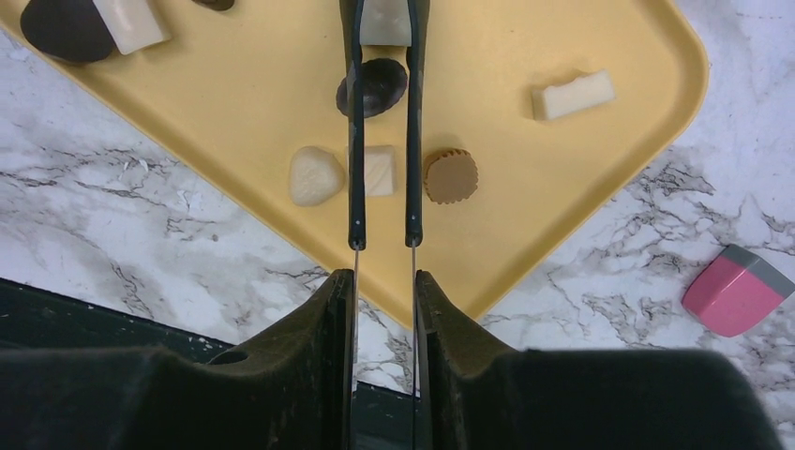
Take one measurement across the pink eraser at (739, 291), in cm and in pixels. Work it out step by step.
True span ≈ 5.2 cm
Edge pixels: (706, 326), (767, 262)
Span in the image = √((767 - 706)² + (326 - 262)²) = 88 px
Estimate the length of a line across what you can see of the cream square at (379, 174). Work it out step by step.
True span ≈ 2.5 cm
Edge pixels: (378, 147), (380, 195)
Span in the image = √((380 - 378)² + (195 - 147)²) = 48 px
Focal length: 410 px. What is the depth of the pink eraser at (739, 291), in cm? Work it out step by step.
Distance = focal length · true span / span in the image = 410 · 5.2 / 88 = 24.2 cm
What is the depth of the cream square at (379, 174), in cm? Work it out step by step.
Distance = focal length · true span / span in the image = 410 · 2.5 / 48 = 21.4 cm
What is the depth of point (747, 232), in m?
0.259
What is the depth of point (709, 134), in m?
0.234
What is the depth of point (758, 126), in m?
0.235
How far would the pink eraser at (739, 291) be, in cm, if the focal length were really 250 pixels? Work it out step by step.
Distance = focal length · true span / span in the image = 250 · 5.2 / 88 = 14.8 cm
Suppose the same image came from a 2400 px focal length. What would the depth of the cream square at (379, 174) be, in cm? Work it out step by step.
Distance = focal length · true span / span in the image = 2400 · 2.5 / 48 = 125.0 cm
